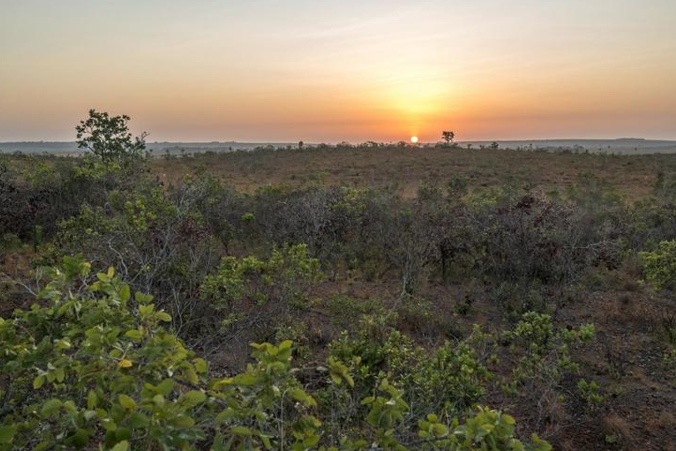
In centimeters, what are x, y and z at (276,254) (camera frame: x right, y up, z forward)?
(-73, -34, 528)

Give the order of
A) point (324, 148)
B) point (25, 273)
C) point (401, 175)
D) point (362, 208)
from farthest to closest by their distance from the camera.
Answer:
point (324, 148) → point (401, 175) → point (362, 208) → point (25, 273)

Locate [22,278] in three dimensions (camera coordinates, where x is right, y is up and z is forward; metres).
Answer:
(-5.05, -0.85, 6.99)

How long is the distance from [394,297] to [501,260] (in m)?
2.06

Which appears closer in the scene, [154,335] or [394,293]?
[154,335]

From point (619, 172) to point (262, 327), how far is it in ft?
97.5

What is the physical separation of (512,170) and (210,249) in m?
25.5

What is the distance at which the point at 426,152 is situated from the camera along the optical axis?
36.5 m

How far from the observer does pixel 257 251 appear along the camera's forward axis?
909 cm

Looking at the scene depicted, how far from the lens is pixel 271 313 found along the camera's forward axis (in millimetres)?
5541

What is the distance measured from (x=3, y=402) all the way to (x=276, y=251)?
11.2 ft

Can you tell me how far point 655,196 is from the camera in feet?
60.4

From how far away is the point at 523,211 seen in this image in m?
7.60

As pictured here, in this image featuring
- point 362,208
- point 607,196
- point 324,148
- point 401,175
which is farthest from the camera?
point 324,148

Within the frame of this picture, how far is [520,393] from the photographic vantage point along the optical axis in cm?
449

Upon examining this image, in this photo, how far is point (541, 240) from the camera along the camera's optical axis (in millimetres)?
7296

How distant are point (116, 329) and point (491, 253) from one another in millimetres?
7149

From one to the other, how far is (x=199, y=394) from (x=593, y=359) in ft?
19.0

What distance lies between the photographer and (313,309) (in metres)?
6.74

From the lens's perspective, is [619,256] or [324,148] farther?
[324,148]

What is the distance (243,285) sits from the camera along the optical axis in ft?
18.9

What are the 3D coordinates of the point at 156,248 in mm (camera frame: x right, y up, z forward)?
(-2480, -314, 6018)

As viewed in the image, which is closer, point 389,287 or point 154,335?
point 154,335
